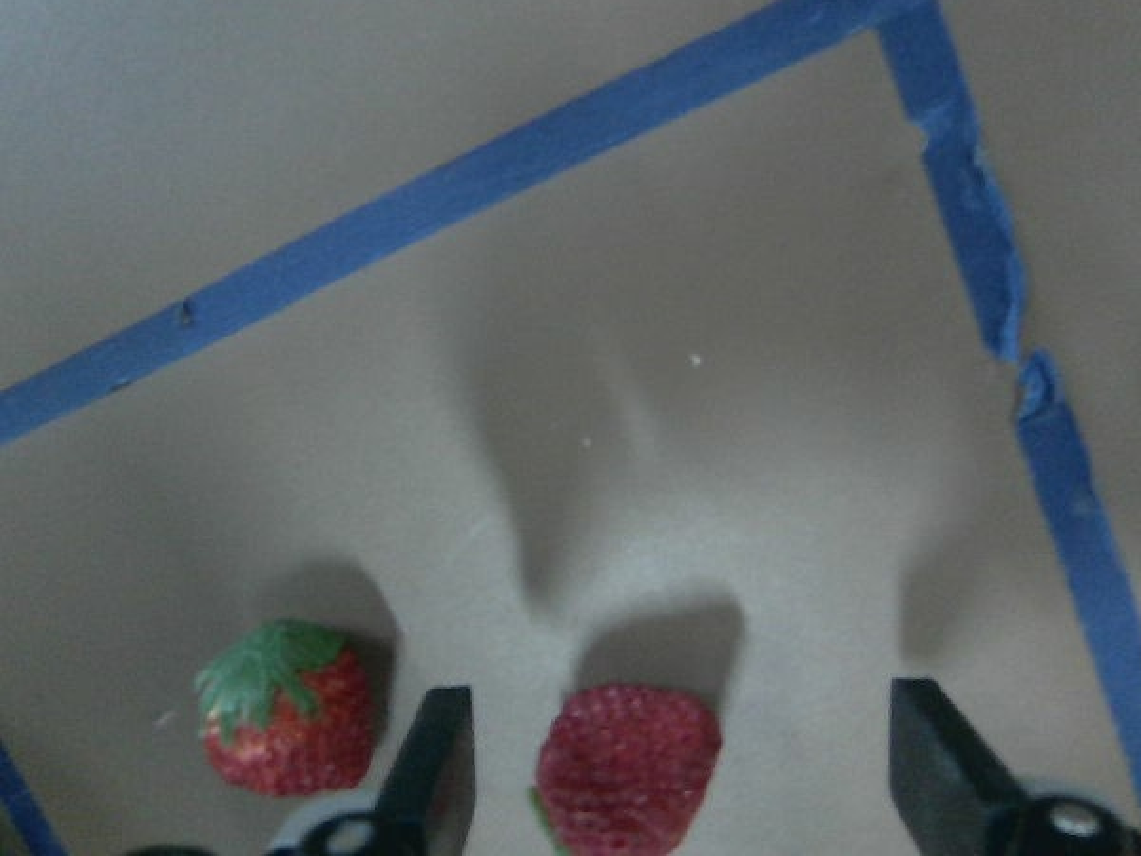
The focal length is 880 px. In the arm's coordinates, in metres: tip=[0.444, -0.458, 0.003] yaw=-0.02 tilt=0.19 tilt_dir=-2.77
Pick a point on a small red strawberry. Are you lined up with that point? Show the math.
Small red strawberry: at (286, 702)
Going straight down, the gripper lands at: (679, 713)
Error right in the picture ≈ -0.069 m
Error up in the picture ≈ 0.006 m
Picture right, in the arm's axes = (cos(yaw), sin(yaw)) = (cos(-0.02), sin(-0.02)) = (1.000, -0.020)
Picture up, in the arm's axes = (-sin(yaw), cos(yaw)) = (0.020, 1.000)
Move = error right * picture right + error up * picture up = -0.069 * (1.000, -0.020) + 0.006 * (0.020, 1.000) = (-0.069, 0.007) m
New position = tip + move = (0.444, -0.458) + (-0.069, 0.007) = (0.375, -0.451) m
Length of the move = sqrt((-0.069)^2 + 0.007^2) = 0.069 m
Lined up (within 0.02 m)? 0.069 >= 0.02, so no
